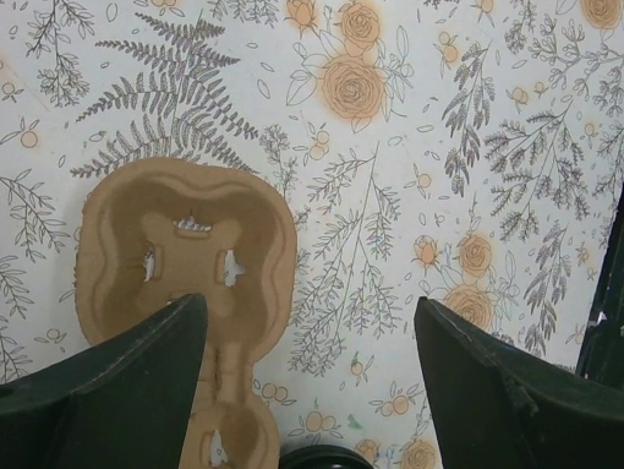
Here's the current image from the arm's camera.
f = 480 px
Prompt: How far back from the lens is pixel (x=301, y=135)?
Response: 0.299 metres.

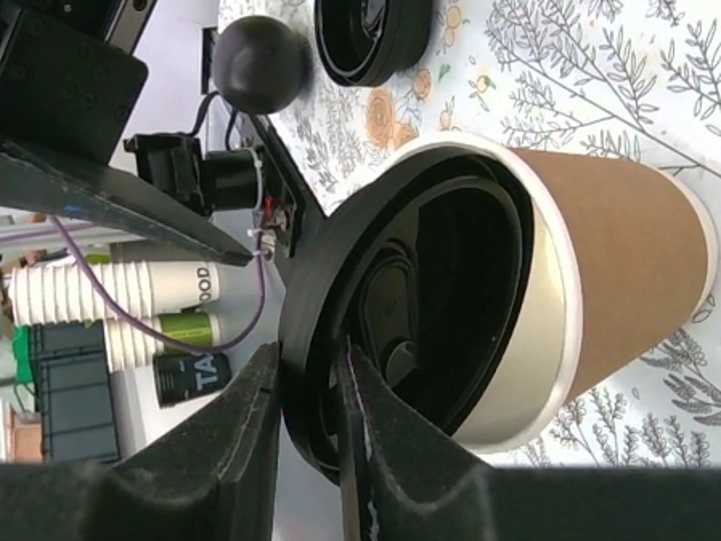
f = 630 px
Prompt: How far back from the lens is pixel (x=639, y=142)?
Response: 0.230 metres.

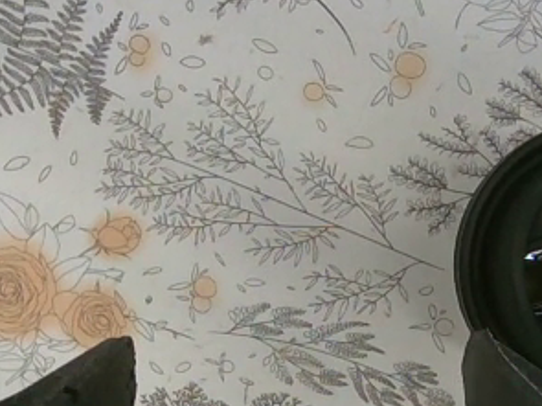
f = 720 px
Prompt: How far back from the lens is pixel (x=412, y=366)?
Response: 0.311 metres.

